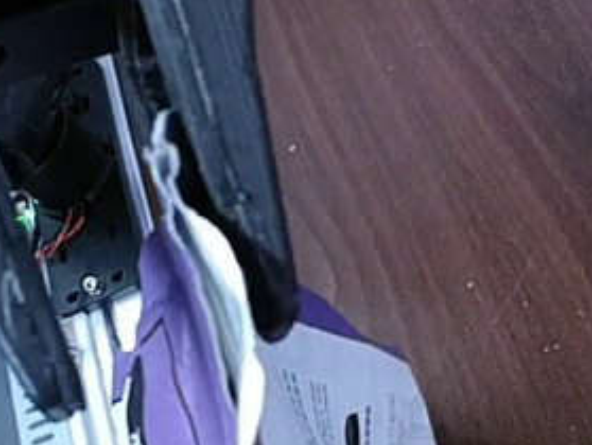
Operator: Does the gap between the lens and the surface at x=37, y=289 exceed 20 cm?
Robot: No
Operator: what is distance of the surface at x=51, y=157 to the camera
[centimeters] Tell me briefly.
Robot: The camera sees the surface at x=51, y=157 at a depth of 42.4 cm.
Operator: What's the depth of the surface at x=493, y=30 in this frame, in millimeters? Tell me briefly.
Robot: The distance between the lens and the surface at x=493, y=30 is 444 mm.
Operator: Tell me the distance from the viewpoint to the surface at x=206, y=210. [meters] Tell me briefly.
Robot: The surface at x=206, y=210 is at a depth of 0.090 m.
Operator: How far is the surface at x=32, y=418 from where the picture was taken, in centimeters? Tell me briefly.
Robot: The distance between the lens and the surface at x=32, y=418 is 42.9 cm.
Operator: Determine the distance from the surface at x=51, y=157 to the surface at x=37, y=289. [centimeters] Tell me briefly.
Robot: Measured in 3D, the distance from the surface at x=51, y=157 to the surface at x=37, y=289 is 36.8 cm.
